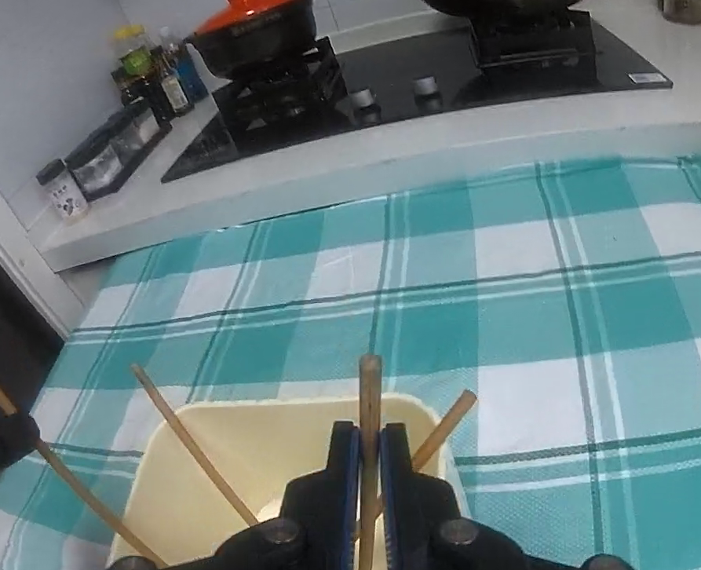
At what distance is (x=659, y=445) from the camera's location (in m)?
0.262

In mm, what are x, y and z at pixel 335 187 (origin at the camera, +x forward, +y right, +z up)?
(569, -18, 117)

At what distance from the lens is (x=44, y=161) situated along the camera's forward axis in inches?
29.04

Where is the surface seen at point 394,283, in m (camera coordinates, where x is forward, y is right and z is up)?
(0.459, 0.042, 0.001)

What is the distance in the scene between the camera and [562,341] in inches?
13.83

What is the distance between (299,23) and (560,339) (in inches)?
25.16

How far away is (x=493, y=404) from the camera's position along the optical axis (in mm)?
333

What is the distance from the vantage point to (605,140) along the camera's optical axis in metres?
0.466

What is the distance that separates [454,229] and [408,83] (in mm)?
319

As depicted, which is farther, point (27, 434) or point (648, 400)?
point (648, 400)

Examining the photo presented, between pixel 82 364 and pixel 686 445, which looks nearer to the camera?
pixel 686 445

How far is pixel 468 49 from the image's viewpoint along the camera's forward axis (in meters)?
0.747

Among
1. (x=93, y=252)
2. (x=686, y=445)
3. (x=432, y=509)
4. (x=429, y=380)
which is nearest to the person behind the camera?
(x=432, y=509)

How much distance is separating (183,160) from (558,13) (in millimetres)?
629

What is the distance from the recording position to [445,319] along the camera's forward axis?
1.333 feet

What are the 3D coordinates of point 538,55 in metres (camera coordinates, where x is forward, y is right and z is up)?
(0.624, 0.277, 0.346)

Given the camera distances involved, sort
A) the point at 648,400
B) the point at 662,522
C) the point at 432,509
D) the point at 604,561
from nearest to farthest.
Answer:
the point at 604,561
the point at 432,509
the point at 662,522
the point at 648,400

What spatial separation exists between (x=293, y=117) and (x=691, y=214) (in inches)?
22.38

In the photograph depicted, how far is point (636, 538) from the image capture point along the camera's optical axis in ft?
0.740

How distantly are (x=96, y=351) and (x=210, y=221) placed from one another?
0.228 metres

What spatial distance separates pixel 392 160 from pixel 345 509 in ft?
1.598

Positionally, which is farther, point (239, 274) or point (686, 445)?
point (239, 274)

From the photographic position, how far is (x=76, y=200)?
0.730 meters
